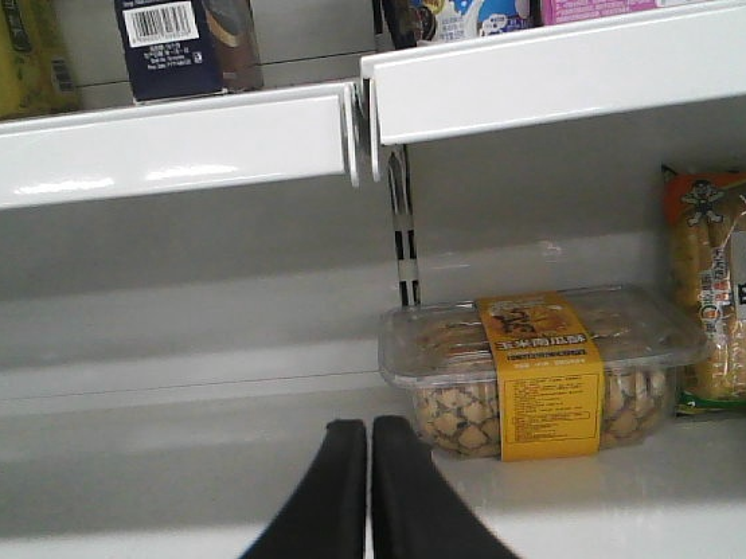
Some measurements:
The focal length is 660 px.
From this photo, how wide is the yellow label?
~7.3 centimetres
What's the camera depth reading for the snack bag?
~52.9 centimetres
The snack bag and the yellow label: distance?
~18.6 centimetres
